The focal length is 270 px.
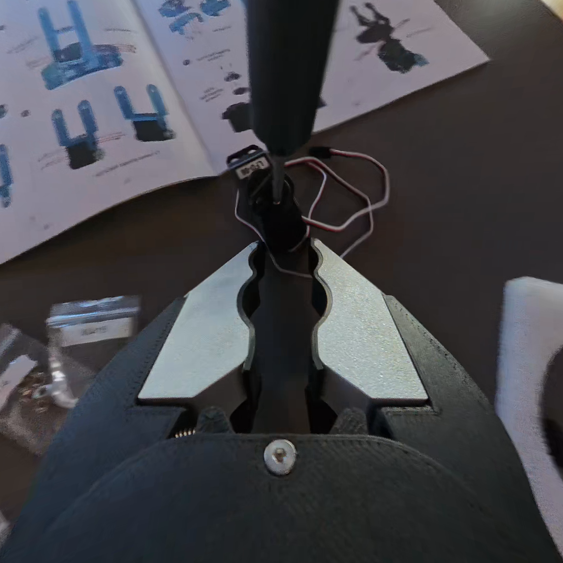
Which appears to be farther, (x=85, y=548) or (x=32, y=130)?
(x=32, y=130)

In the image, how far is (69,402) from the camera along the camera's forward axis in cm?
13.7

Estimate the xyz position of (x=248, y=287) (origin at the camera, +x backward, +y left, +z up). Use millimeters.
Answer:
(-101, 12, -2)

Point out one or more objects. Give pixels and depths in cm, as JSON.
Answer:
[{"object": "screwdriver", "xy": [287, 49], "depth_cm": 5.7}, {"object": "dark table", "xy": [455, 189], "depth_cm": 16.1}, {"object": "small black servo motor", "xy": [278, 220], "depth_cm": 12.8}, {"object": "open instruction booklet", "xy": [88, 84], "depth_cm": 17.6}]

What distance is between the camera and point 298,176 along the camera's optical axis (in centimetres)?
16.8

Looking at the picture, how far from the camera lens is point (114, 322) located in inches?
5.77

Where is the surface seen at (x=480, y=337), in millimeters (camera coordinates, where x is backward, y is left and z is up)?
(-140, -104, -29)

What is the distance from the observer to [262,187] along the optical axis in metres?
0.120

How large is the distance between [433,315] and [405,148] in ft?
0.353

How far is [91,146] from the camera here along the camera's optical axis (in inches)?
6.56

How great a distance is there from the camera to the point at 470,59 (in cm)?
18.4

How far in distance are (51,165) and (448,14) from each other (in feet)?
0.995

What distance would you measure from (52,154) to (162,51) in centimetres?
10.8

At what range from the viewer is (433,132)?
17.1 cm

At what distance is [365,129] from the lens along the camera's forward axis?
0.174 meters

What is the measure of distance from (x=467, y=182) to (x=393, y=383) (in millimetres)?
155

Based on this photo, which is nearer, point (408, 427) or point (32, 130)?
point (408, 427)

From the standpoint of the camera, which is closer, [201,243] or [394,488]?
[394,488]
